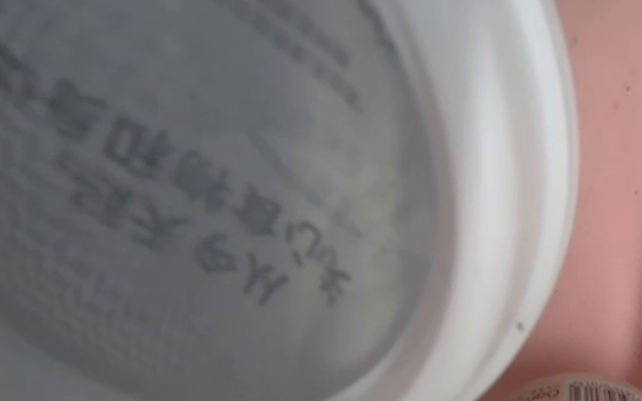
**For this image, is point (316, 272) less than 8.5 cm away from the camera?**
Yes.

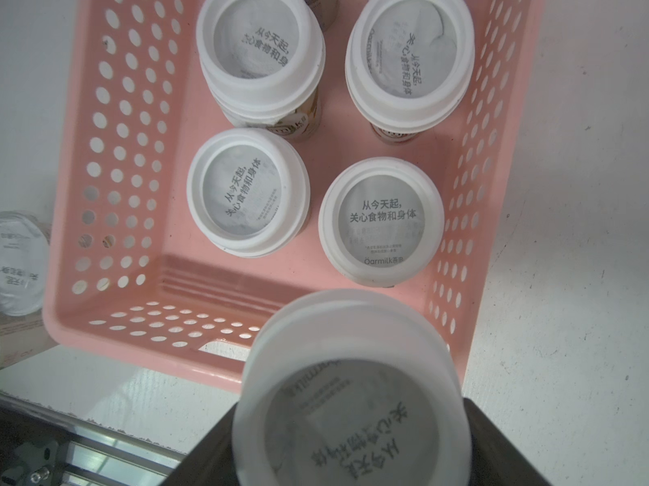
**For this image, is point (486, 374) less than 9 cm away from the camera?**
No.

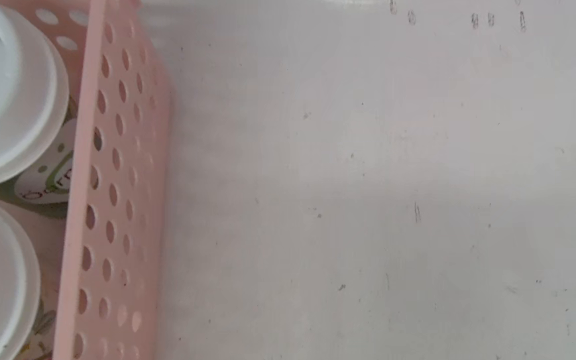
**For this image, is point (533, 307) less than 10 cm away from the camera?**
No.

